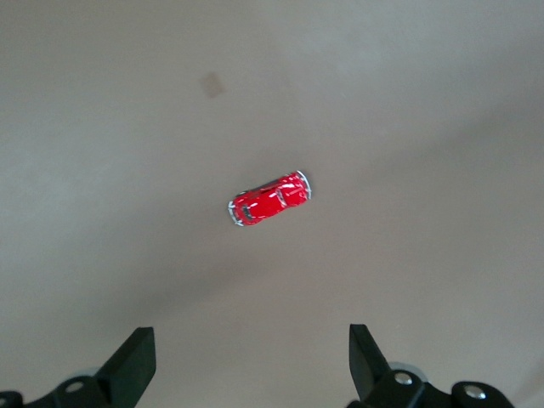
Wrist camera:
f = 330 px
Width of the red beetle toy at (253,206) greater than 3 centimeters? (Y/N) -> Y
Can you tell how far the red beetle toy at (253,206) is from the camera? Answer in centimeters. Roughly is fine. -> Its depth is about 45 centimeters.
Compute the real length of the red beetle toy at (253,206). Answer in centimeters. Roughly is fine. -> It's about 12 centimeters long.
